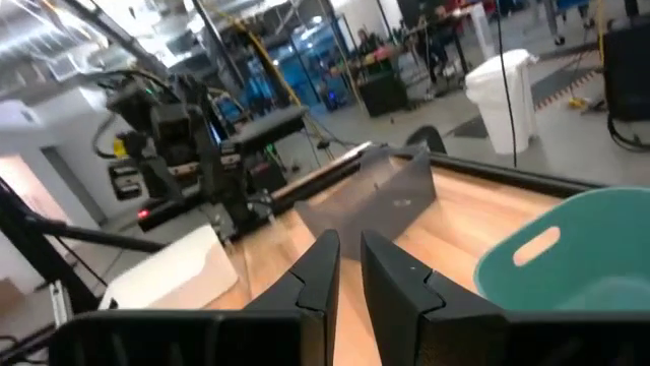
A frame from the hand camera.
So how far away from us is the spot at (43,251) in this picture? Estimated at 61.1 centimeters.
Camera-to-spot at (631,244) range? Approximately 24.8 centimeters.
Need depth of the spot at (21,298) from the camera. 403.4 centimeters from the camera.
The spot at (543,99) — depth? Roughly 283.0 centimeters.
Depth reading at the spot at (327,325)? Depth: 5.6 centimeters.
